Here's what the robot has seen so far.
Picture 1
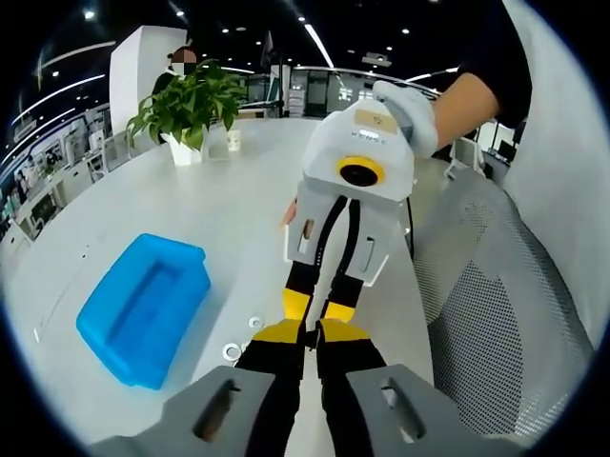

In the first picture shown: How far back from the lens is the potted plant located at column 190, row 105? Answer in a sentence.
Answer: Measured from the camera, the potted plant located at column 190, row 105 is 0.366 m away.
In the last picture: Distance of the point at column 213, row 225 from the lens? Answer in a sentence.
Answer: The distance between the lens and the point at column 213, row 225 is 0.312 m.
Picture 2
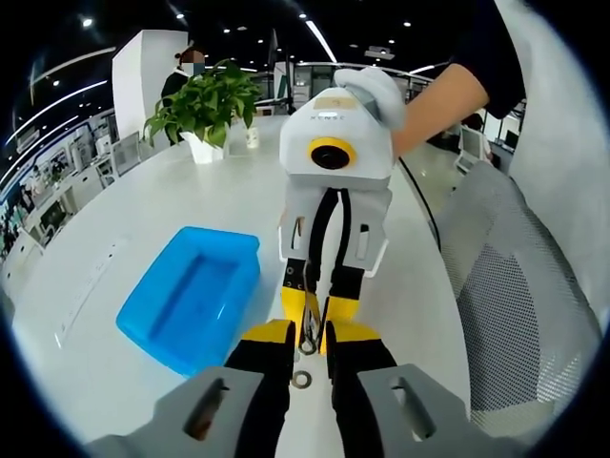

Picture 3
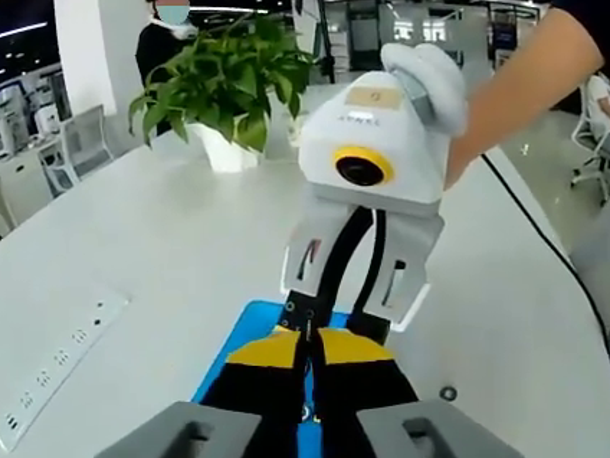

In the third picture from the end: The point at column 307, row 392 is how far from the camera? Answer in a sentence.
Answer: The camera sees the point at column 307, row 392 at a depth of 0.133 m.
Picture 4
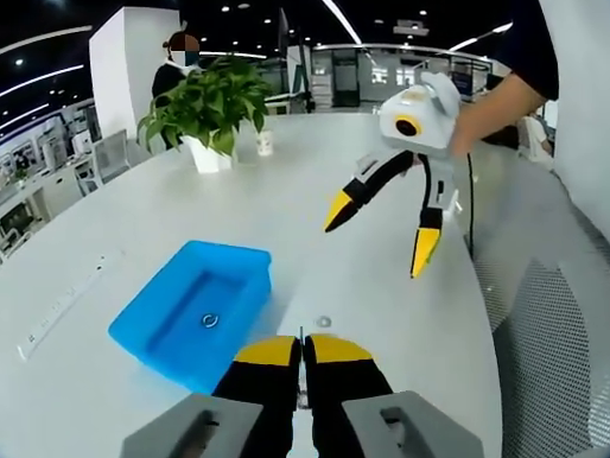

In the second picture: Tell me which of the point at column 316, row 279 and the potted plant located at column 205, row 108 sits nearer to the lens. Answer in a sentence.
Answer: Checking the point at column 316, row 279 against the potted plant located at column 205, row 108, the one with less depth is the point at column 316, row 279.
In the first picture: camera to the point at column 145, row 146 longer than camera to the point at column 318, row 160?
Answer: Yes.
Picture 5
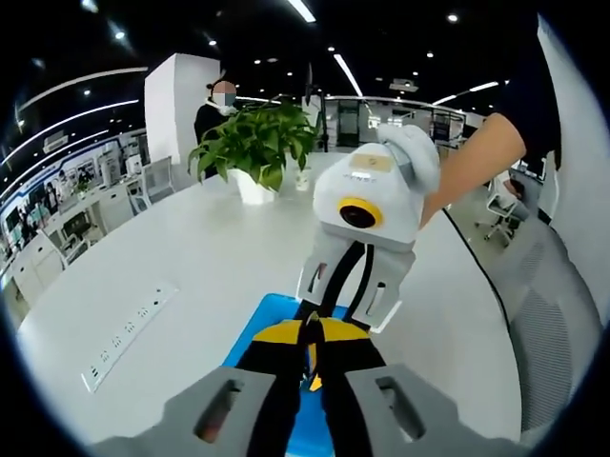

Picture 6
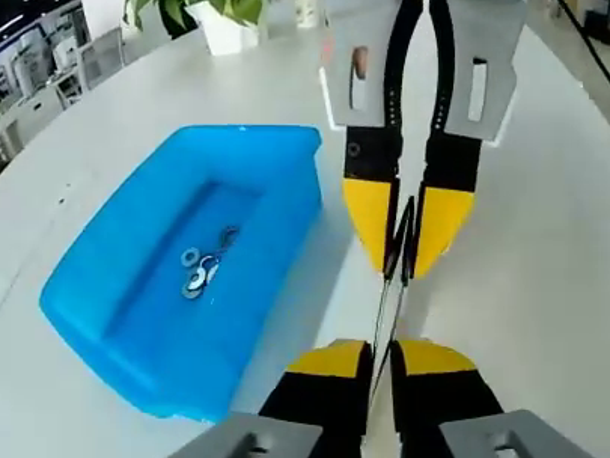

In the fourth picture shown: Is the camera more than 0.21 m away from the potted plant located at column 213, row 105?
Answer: Yes.
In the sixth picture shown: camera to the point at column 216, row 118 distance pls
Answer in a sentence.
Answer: From the look of it, the point at column 216, row 118 is 0.347 m from the camera.
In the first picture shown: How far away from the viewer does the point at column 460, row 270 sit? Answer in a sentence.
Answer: The distance between the lens and the point at column 460, row 270 is 0.210 m.
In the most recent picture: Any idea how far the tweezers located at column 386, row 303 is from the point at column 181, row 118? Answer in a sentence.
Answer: A string stretched from the tweezers located at column 386, row 303 to the point at column 181, row 118 would measure 0.347 m.
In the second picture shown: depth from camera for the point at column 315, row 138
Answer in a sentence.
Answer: The camera sees the point at column 315, row 138 at a depth of 0.102 m.
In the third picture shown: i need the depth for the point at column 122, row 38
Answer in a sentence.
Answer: The distance between the lens and the point at column 122, row 38 is 2.163 m.
